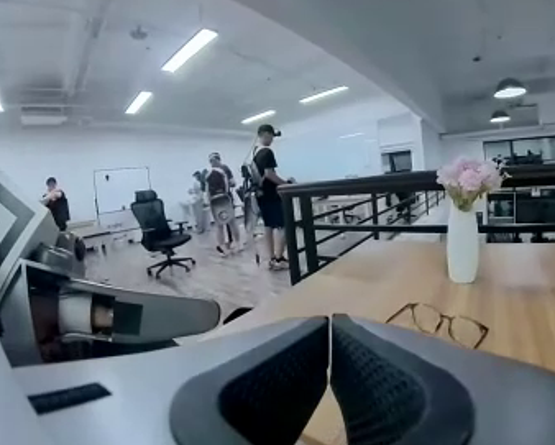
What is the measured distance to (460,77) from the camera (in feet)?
11.437

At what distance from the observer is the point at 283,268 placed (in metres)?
3.024

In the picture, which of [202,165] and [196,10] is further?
[202,165]

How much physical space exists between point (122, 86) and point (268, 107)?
3.182 metres

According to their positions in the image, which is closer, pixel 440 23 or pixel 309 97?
pixel 440 23

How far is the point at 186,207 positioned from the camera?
5.643 meters

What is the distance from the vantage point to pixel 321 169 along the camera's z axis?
542.1 centimetres

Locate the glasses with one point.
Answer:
(437, 324)

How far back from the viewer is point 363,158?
4991 mm

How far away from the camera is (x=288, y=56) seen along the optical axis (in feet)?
11.959

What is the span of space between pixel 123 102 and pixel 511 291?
615.9 centimetres

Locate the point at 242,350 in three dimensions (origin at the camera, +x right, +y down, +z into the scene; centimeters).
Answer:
(-1.3, 4.3, 8.2)

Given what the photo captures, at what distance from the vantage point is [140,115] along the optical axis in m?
5.175

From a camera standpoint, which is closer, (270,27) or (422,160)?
(270,27)

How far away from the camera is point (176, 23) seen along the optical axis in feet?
8.935

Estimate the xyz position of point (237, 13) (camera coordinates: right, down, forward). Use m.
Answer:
(-0.653, -2.674, 2.634)

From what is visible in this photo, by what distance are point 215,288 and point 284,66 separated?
12.392ft

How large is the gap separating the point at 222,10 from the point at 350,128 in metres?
3.537
